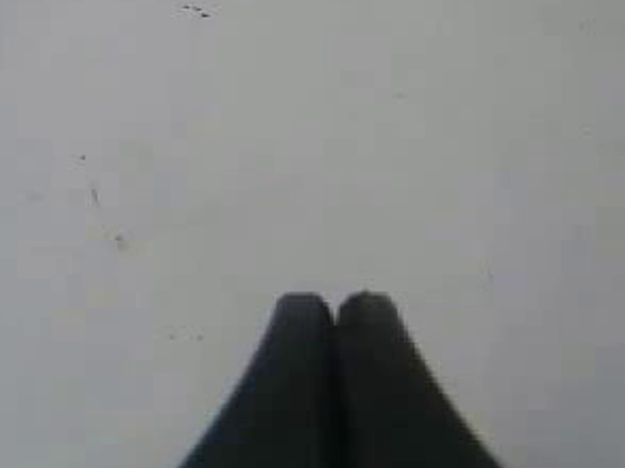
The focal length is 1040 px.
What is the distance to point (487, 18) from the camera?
304mm

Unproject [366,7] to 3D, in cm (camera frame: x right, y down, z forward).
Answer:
(1.6, -6.7, 30.7)

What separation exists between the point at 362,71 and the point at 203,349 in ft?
0.309

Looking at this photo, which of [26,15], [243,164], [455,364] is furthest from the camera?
[26,15]

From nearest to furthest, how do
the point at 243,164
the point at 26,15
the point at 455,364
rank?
the point at 455,364 < the point at 243,164 < the point at 26,15

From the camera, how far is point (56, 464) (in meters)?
0.233

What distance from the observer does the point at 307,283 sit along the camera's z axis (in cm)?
25.5

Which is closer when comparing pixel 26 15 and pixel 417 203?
pixel 417 203

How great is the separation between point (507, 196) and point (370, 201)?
0.114 feet

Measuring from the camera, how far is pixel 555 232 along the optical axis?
0.860ft

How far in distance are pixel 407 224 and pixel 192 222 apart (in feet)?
0.177

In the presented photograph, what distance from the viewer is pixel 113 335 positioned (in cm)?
24.9

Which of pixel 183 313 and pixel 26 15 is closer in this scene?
pixel 183 313

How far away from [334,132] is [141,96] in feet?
0.181

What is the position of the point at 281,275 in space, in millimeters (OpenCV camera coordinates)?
(-7, 10, 257)

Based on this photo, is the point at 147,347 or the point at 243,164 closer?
the point at 147,347

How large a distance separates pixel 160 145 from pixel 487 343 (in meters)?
0.100

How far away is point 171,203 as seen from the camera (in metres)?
0.269

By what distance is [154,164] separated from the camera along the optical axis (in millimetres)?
276

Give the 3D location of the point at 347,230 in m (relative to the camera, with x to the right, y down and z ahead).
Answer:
(0.009, -0.001, 0.264)

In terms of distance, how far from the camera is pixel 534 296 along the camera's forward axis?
0.828ft

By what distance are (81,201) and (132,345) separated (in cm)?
4.4

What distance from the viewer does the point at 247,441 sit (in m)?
0.087
